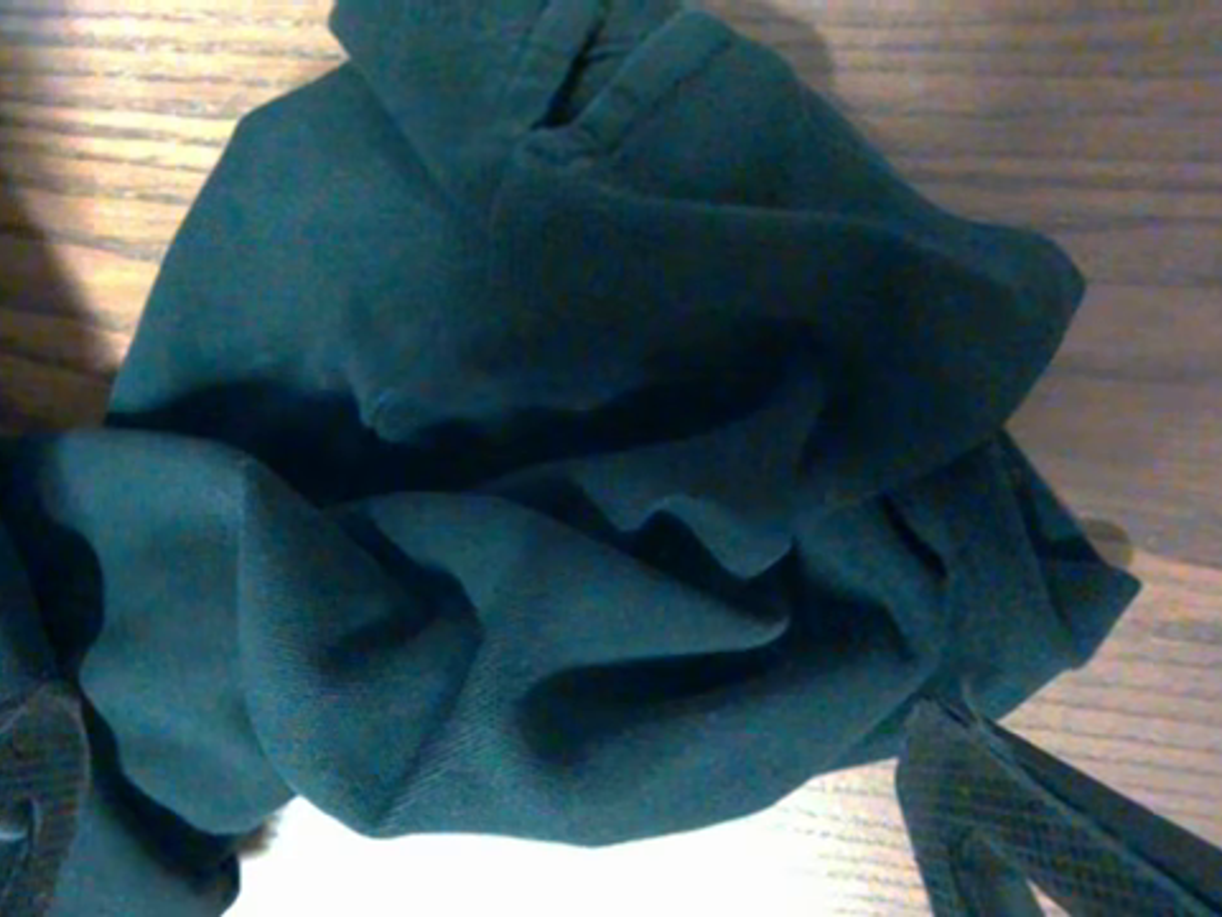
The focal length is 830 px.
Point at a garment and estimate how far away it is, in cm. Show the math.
Position in the image: (533, 531)
Endpoints: (322, 80), (427, 832)
Size in pixels = √((427 - 322)² + (832 - 80)²) = 759 px
Physical size ≈ 13.6 cm
Depth = focal length × physical size / size in pixels = 830 × 13.6 / 759 = 14.9 cm
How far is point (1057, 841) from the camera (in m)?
0.07
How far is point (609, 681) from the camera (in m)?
0.14
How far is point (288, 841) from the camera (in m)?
0.19
